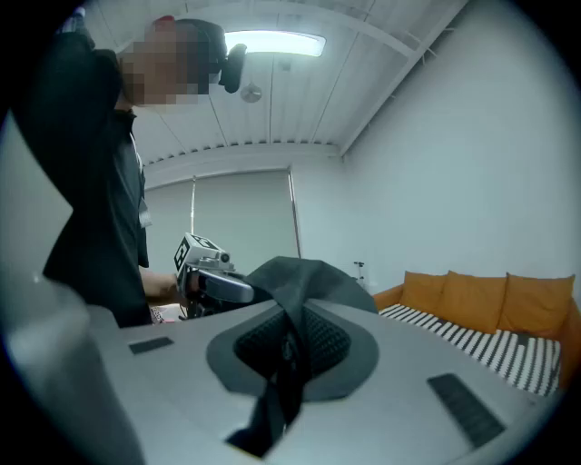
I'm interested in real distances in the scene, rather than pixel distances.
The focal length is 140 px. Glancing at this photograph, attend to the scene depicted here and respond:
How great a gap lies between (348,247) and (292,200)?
1.113 meters

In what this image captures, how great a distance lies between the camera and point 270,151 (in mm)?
1922

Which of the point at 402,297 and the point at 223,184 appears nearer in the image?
the point at 402,297

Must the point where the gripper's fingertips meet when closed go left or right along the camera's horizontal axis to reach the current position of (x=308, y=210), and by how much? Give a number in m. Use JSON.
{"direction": "right", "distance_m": 0.228}

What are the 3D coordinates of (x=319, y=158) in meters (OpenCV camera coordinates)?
(0.439, -1.213, 2.112)

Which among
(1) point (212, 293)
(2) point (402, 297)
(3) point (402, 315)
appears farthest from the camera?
(2) point (402, 297)

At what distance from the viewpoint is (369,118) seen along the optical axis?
130.7 cm

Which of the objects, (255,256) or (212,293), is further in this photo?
(255,256)

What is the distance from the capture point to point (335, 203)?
2.026 metres

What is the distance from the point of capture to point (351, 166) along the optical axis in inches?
79.54

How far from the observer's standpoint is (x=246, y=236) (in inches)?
76.91

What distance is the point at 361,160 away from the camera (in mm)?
1791

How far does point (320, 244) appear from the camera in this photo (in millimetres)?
1887

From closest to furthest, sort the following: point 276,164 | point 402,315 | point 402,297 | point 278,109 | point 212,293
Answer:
point 212,293
point 402,315
point 402,297
point 278,109
point 276,164

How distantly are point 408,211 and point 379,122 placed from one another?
121.2cm

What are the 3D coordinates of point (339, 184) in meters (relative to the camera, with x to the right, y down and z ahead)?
(0.764, -0.749, 2.092)

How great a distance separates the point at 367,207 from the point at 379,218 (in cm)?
26.5

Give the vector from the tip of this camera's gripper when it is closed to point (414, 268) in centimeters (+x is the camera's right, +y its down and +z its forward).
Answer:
(129.0, 34.2, 103.2)

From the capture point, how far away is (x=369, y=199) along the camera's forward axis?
5.786 ft

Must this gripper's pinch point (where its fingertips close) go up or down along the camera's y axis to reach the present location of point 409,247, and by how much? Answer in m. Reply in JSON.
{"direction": "down", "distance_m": 0.124}

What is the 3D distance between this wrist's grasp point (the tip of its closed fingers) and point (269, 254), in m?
1.913

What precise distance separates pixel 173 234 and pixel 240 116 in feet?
6.429

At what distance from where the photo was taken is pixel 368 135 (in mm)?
1571

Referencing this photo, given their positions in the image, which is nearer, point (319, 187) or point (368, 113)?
point (368, 113)

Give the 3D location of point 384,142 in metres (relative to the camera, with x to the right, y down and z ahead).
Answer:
(1.137, -1.104, 1.335)

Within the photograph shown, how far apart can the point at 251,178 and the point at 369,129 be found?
192.2 cm

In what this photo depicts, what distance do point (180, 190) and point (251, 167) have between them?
1.273 m
